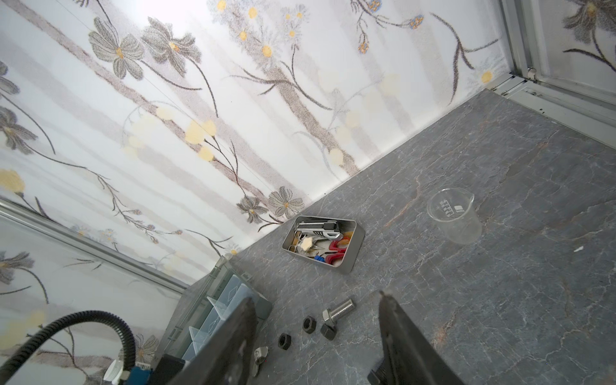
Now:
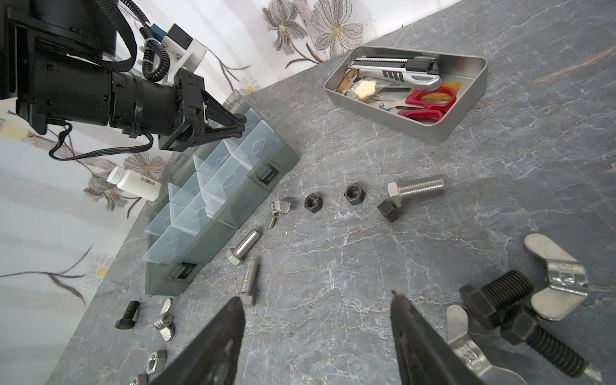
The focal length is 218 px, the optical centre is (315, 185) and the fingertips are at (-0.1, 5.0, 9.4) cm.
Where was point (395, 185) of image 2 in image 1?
[326, 312]
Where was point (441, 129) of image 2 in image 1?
[346, 265]
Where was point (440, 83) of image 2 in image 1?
[342, 235]
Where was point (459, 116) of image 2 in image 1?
[354, 253]
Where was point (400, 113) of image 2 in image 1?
[326, 257]
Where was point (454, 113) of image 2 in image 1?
[349, 254]
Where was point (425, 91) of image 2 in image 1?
[337, 240]
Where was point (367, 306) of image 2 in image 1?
out of view
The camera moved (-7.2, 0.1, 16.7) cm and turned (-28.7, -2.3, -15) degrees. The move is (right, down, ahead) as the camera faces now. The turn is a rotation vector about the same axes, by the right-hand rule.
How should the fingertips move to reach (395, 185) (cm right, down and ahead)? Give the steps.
Same point in image 1: (326, 312)
Lens distortion: small
Corrected for the turn = (326, 312) rotated by (28.7, 2.3, 15) degrees = (317, 192)
Parallax in x = 317 - 395 = -78 px
Pixels from centre = 317 - 315 = 2 px
Depth = (focal length * move right - pixels from centre * move ahead) / parallax = (218 * (-7.2) - 2 * 16.7) / (-78) = (-1569.6 - 33.4) / (-78) = -1603 / (-78) = 20.6 cm
Right of the camera = (x - centre x) * depth / focal length = (395 - 315) * 20.6 / 218 = 7.6 cm
Down from the camera = (y - centre y) * depth / focal length = (185 - 185) * 20.6 / 218 = 0.0 cm
Offset = (right, down, depth) - fingertips = (7.6, 0.0, 20.6) - (-0.1, 5.0, 9.4) = (7.7, -5.0, 11.2) cm
Between the fingers? no
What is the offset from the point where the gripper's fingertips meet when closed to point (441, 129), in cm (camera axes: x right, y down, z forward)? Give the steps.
Same point in image 1: (346, 265)
Lens distortion: small
Corrected for the turn = (346, 265) rotated by (28.7, 2.3, 15) degrees = (346, 160)
Parallax in x = 346 - 441 = -95 px
Pixels from centre = 346 - 315 = 31 px
Depth = (focal length * move right - pixels from centre * move ahead) / parallax = (218 * (-7.2) - 31 * 16.7) / (-95) = (-1569.6 - 517.7) / (-95) = -2087.3 / (-95) = 22.0 cm
Right of the camera: about 12.7 cm
Down from the camera: about -5.2 cm
Offset = (right, down, depth) - fingertips = (12.7, -5.2, 22.0) - (-0.1, 5.0, 9.4) = (12.8, -10.2, 12.6) cm
Between the fingers? no
